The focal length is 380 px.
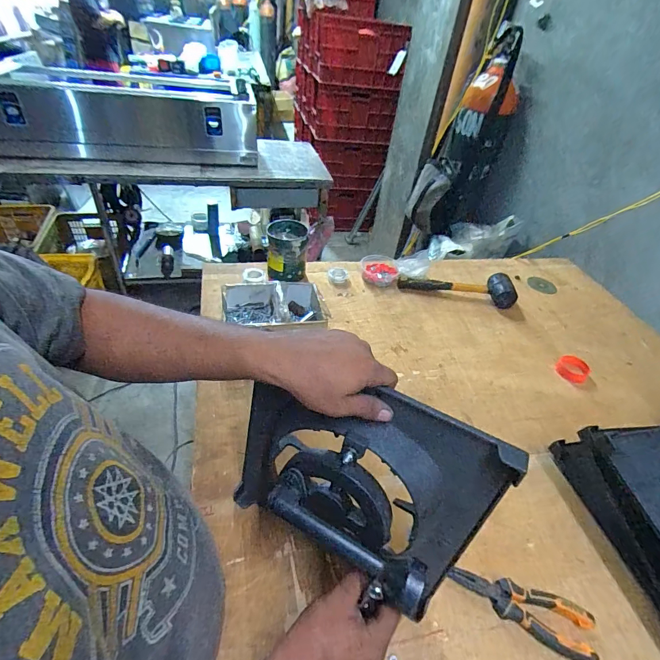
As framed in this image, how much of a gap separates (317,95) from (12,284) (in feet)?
8.130

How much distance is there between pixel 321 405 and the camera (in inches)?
14.52

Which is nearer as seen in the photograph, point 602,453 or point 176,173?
point 602,453

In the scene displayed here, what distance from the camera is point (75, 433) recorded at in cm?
25.0

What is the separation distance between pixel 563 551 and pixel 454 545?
0.280m

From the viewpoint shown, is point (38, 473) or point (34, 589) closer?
point (34, 589)

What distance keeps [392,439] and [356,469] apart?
0.166 feet

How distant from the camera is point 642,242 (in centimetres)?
107.2

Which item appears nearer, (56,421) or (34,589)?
(34,589)

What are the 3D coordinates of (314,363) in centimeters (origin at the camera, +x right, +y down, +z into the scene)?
(-1.5, 3.2, 36.3)

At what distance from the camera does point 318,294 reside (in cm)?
87.1

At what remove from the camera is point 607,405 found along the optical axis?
0.809 metres

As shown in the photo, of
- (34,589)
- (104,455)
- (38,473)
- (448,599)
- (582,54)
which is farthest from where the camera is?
(582,54)

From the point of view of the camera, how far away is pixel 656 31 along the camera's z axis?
105.4 cm

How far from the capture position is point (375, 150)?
2.384 metres

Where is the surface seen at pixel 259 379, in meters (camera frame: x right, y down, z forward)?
(-0.069, 0.048, 0.371)

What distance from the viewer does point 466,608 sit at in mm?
499

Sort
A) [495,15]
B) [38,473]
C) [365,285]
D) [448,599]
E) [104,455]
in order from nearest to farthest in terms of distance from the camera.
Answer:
1. [38,473]
2. [104,455]
3. [448,599]
4. [365,285]
5. [495,15]

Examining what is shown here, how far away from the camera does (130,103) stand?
1.497m

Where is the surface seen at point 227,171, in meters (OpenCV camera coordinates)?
(-0.449, -0.696, 1.658)

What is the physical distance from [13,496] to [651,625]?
0.746m

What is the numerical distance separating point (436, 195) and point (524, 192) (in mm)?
323

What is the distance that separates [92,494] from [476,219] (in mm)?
1624
